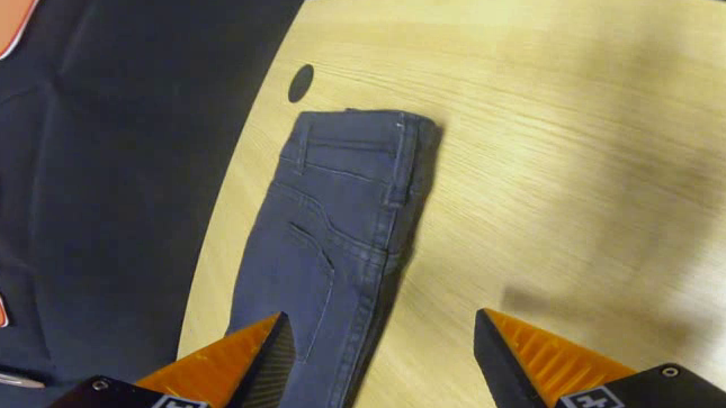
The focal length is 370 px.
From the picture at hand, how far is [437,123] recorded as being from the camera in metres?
0.24

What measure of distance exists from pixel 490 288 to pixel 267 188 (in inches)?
12.09

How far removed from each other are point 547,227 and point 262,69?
0.48m

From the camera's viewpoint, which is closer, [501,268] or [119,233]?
[501,268]

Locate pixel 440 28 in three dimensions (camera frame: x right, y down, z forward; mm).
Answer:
(64, -163, 259)

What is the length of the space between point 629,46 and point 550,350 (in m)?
0.18

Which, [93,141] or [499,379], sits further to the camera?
[93,141]

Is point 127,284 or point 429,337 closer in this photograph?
point 429,337

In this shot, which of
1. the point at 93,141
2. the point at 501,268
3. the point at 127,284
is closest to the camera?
the point at 501,268

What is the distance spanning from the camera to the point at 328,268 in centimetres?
27.6

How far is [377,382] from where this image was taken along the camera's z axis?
23.2cm

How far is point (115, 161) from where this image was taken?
41.7 cm

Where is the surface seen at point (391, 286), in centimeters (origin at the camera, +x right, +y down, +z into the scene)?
(1.9, 6.4, 23.9)

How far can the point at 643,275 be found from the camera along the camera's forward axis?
0.13 m

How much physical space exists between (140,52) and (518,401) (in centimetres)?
52.6

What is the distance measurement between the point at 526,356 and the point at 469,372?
0.10 m

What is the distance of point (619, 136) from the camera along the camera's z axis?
0.492 ft

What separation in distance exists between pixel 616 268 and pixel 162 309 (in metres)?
0.70

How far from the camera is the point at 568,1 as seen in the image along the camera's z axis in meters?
0.17

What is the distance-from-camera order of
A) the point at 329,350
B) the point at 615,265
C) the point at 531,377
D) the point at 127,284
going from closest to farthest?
the point at 531,377 < the point at 615,265 < the point at 329,350 < the point at 127,284

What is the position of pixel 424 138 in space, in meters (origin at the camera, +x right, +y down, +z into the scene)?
(0.041, -0.049, 0.234)

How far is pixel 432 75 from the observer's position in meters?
0.26

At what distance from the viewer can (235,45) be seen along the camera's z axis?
1.486 feet
